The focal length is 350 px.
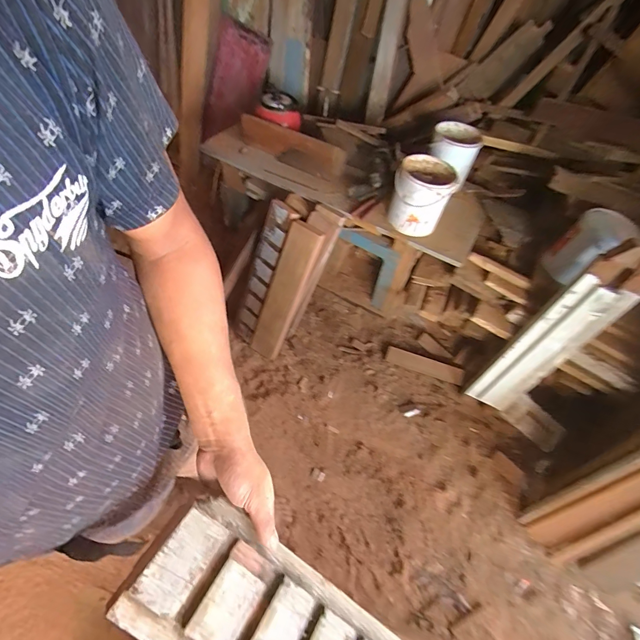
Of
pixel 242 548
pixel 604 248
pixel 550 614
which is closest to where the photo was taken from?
pixel 242 548

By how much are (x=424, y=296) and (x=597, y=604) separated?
1174 mm

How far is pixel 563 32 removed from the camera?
4.759 ft

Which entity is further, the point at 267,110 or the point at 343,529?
the point at 267,110

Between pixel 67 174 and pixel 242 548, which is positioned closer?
pixel 67 174

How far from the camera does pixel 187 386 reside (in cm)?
39.3

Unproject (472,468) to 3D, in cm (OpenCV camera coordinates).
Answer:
(58.4, 57.0, 133.1)

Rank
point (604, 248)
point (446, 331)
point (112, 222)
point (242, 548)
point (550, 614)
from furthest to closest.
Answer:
point (446, 331) → point (550, 614) → point (604, 248) → point (242, 548) → point (112, 222)

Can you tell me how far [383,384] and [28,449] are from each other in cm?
134.7

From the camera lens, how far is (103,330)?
9.88 inches

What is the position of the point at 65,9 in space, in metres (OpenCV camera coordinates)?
(-0.124, -0.151, 0.169)

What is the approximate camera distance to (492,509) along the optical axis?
1253 mm

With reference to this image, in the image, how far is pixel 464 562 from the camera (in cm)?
118.1

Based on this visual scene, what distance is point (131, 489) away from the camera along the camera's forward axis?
0.38m

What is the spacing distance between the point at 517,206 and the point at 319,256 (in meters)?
0.79

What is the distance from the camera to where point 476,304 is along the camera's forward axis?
4.178 feet

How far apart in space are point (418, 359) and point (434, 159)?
2.638ft

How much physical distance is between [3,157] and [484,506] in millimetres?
1523

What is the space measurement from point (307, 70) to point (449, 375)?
174.0 centimetres

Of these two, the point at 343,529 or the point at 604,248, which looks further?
the point at 343,529

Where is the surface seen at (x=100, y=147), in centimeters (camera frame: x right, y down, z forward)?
(-13.9, -11.0, 22.1)

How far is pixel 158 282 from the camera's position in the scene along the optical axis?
38.0 cm

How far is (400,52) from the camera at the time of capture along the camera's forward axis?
1520 mm
